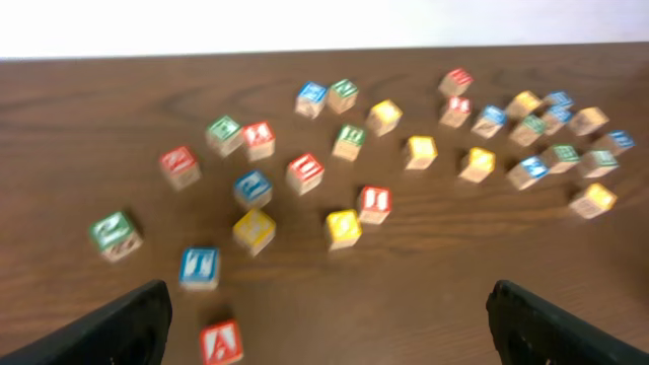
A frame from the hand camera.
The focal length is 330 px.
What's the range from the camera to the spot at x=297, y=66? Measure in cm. Its depth is about 50.4 cm.
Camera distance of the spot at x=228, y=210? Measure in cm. It's roughly 36.6 cm from the lens.
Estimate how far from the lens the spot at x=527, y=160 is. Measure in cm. About 43.8 cm from the camera.
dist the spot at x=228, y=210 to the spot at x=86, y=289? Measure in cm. roughly 14.7 cm
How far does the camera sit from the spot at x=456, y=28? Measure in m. Maybe 0.565 m.
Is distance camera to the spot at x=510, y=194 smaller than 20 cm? nope
